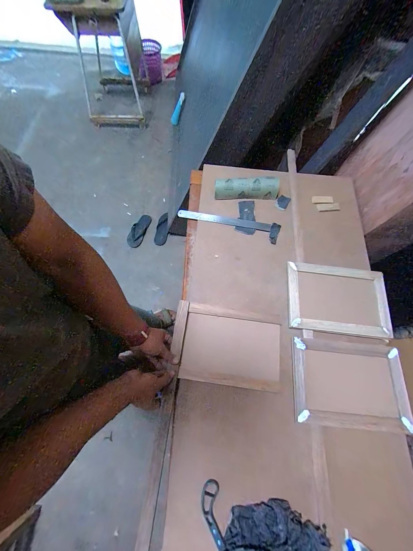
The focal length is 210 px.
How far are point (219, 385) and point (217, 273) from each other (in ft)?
1.086

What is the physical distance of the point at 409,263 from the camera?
2.609ft

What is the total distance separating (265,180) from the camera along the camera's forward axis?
30.10 inches

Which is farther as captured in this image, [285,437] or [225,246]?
[225,246]

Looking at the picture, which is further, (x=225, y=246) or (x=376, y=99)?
(x=376, y=99)

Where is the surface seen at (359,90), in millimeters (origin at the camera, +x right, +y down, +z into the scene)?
(568, -685, 787)

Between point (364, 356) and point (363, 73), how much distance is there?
915 millimetres

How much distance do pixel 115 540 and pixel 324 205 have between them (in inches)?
68.93

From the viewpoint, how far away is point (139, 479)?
1108mm

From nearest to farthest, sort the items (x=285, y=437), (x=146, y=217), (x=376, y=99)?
(x=285, y=437) < (x=376, y=99) < (x=146, y=217)

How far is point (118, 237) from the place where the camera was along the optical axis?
5.070 ft

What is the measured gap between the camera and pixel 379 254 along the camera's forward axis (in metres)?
0.843

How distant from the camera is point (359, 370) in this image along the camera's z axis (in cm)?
58.4

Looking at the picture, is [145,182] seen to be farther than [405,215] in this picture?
Yes

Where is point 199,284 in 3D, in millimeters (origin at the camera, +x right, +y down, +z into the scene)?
(-24, 27, 683)

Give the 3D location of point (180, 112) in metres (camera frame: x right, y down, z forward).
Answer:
(-0.214, -1.370, 1.785)

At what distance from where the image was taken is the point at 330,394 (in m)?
0.560

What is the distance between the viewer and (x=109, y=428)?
1194 millimetres

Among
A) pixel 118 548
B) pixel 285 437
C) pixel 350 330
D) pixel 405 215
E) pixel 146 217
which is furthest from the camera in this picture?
pixel 146 217

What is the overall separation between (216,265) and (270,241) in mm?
205

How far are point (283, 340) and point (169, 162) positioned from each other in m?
1.721

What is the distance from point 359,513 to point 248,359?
46.5 centimetres

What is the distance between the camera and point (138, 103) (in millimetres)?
1876
